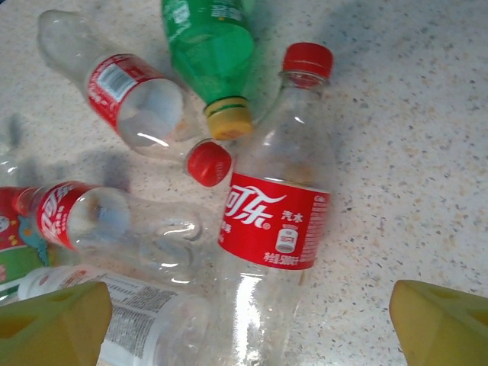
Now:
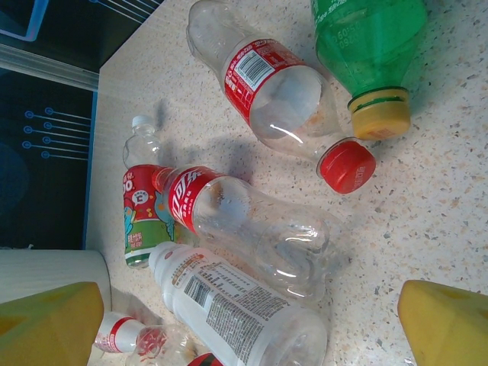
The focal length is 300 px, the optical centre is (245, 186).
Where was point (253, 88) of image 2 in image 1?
[117, 100]
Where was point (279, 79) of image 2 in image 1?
[144, 91]
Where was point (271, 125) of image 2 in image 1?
[139, 133]
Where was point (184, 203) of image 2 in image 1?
[57, 219]
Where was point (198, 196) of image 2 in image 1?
[72, 210]
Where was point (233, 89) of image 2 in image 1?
[97, 101]
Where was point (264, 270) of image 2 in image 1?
[149, 268]
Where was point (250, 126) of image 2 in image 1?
[120, 136]
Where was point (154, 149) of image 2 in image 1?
[10, 169]
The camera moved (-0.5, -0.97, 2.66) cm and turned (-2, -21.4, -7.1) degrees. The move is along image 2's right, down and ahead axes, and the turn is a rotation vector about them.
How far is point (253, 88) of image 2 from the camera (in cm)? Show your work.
Match in image 1: (117, 100)
Lens distortion: small
Corrected for the turn = (117, 100) rotated by (2, 21.4, 7.1) degrees = (246, 88)
Parallax in x = 246 - 253 = -7 px, too small to triangulate
Depth by eye ~ 20.4 cm
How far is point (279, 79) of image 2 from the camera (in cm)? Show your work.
Match in image 1: (144, 91)
Lens distortion: small
Corrected for the turn = (144, 91) rotated by (2, 21.4, 7.1) degrees = (271, 79)
Parallax in x = 271 - 279 = -8 px, too small to triangulate
Depth by eye ~ 19.6 cm
